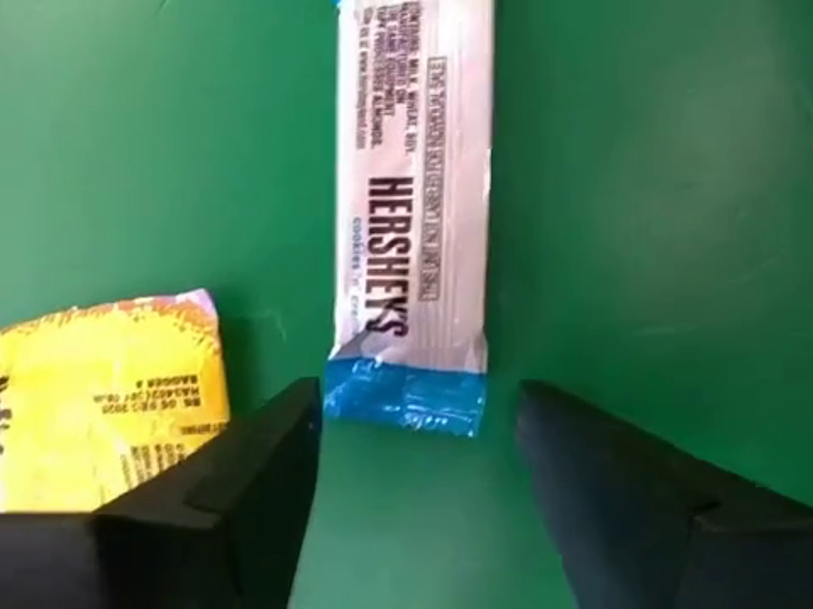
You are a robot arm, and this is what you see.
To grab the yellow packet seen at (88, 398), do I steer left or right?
left
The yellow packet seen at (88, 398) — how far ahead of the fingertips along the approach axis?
0.007 metres
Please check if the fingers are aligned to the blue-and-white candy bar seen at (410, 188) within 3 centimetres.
no
